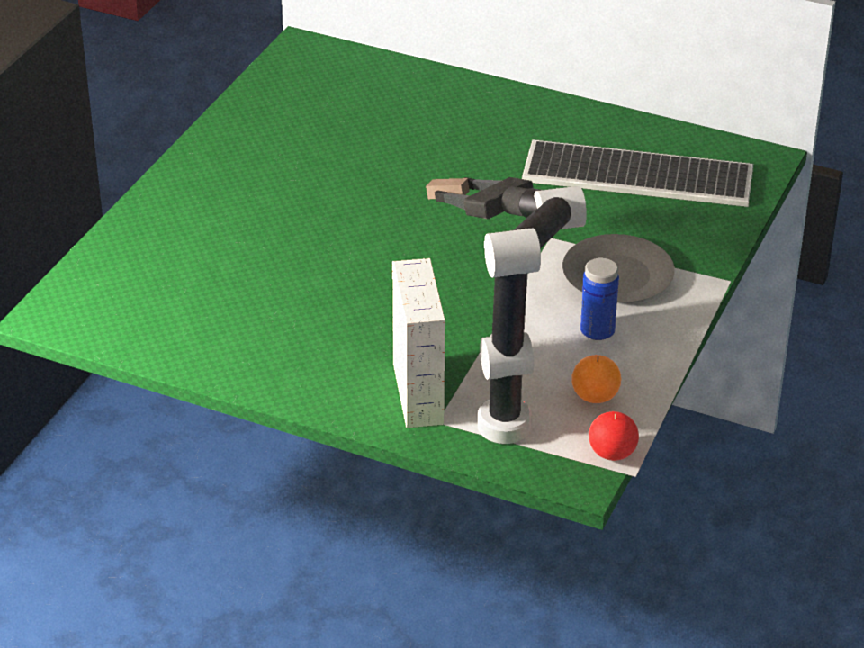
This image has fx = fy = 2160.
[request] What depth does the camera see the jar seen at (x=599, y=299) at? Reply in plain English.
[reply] The distance between the lens and the jar seen at (x=599, y=299) is 3.72 m.
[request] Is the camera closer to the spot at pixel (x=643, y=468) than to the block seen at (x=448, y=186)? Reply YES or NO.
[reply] NO
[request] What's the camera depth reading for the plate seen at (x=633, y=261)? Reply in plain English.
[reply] From where the picture was taken, the plate seen at (x=633, y=261) is about 3.95 m away.
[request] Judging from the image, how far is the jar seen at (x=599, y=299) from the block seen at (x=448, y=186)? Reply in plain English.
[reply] Measured point to point, the jar seen at (x=599, y=299) and the block seen at (x=448, y=186) are 0.34 m apart.
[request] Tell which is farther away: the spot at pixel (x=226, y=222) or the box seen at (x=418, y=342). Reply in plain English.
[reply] Of the two, the spot at pixel (x=226, y=222) and the box seen at (x=418, y=342), the farther is the spot at pixel (x=226, y=222).
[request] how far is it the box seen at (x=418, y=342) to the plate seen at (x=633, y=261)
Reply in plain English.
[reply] The actual distance between the box seen at (x=418, y=342) and the plate seen at (x=633, y=261) is close to 0.63 m.
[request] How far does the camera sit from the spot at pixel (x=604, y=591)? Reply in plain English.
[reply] The depth at the spot at pixel (x=604, y=591) is 4.33 m.
